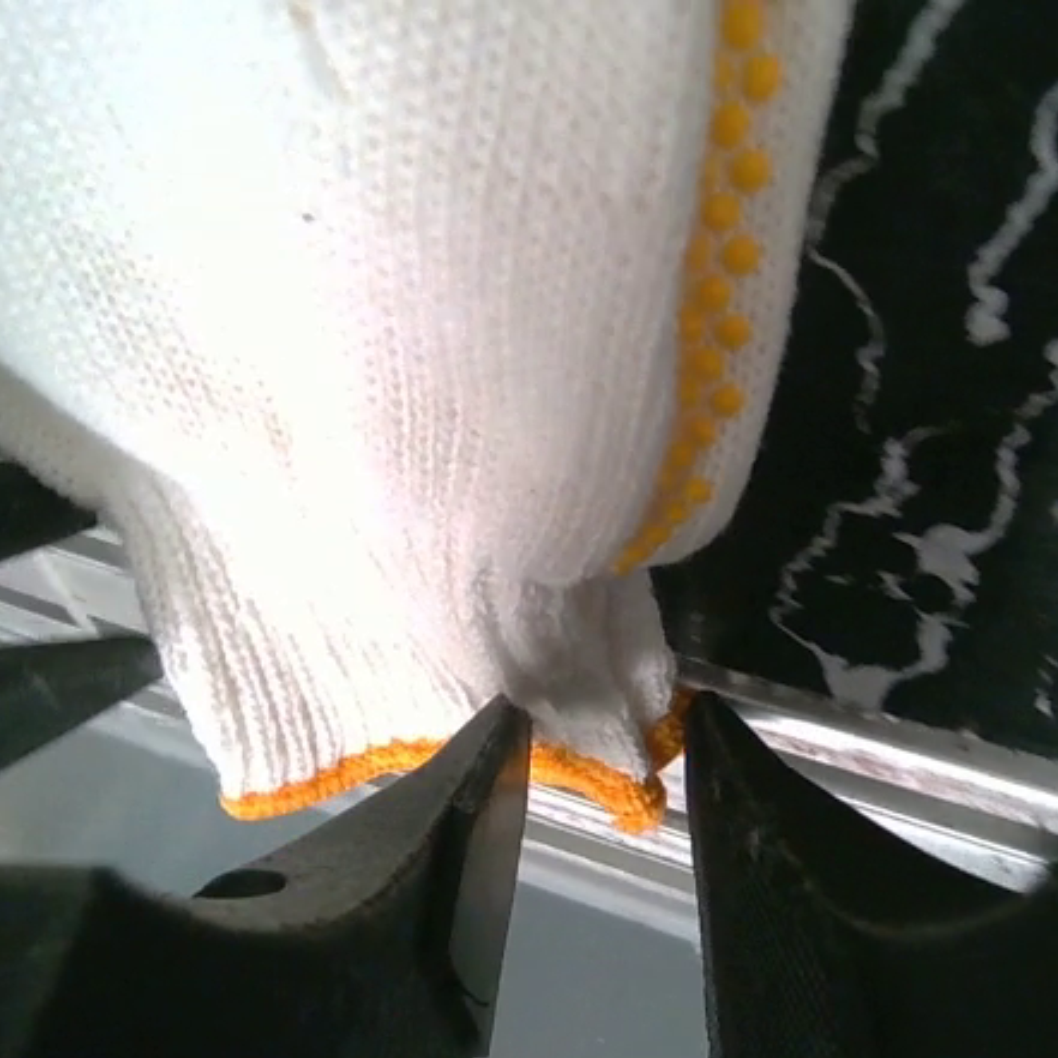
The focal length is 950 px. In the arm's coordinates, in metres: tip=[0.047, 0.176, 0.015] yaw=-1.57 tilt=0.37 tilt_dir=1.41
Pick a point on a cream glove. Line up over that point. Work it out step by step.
Cream glove: pixel (313, 286)
Going straight down, the gripper lands at: (609, 709)
Gap right in the image ~ -0.027 m
Gap up in the image ~ 0.073 m
Image right, in the arm's axes = (cos(yaw), sin(yaw)) = (cos(-1.57), sin(-1.57)) = (0.001, -1.000)
Image up, in the arm's axes = (-sin(yaw), cos(yaw)) = (1.000, 0.001)
Move = gap right * image right + gap up * image up = -0.027 * (0.001, -1.000) + 0.073 * (1.000, 0.001) = (0.073, 0.027) m
New position = tip + move = (0.047, 0.176) + (0.073, 0.027) = (0.120, 0.203) m
Distance to move = sqrt(0.073**2 + 0.027**2) = 0.078 m
Lined up before moving (within 0.02 m)? 0.078 >= 0.02, so no
